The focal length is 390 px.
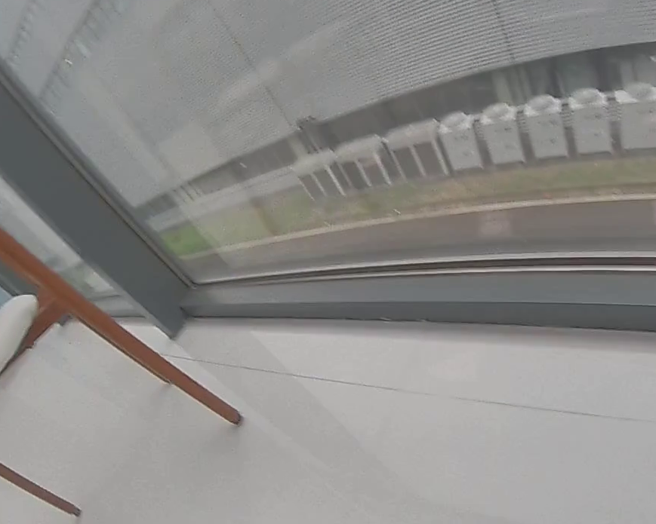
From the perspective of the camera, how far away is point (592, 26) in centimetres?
31.0

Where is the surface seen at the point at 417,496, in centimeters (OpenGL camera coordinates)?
(11.0, -28.7, -42.0)

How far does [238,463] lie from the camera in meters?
0.61

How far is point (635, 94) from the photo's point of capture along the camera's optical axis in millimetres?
326

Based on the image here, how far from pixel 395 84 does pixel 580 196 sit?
260 mm

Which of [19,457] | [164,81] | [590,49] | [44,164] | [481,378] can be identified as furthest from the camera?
[19,457]

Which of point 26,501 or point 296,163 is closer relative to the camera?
point 296,163

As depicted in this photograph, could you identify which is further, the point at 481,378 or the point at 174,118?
the point at 174,118

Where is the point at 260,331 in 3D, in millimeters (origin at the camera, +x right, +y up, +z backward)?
(-154, -153, -875)

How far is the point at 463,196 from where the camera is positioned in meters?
0.53

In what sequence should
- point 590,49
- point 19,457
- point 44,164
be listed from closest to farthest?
1. point 590,49
2. point 44,164
3. point 19,457

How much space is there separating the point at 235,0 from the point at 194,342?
31.32 inches

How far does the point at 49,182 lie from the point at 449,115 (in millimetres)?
889

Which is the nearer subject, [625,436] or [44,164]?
[625,436]

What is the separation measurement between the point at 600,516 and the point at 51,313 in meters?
0.75

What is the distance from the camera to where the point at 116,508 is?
2.216 feet

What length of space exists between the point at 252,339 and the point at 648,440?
0.76 m

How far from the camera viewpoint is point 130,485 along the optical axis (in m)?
0.71

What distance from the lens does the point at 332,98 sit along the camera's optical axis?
515 mm

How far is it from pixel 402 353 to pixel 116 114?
2.303ft

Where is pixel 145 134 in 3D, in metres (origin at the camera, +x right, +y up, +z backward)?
(-0.350, 0.256, -0.732)

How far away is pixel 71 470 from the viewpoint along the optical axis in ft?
2.92

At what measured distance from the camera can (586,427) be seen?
0.37m
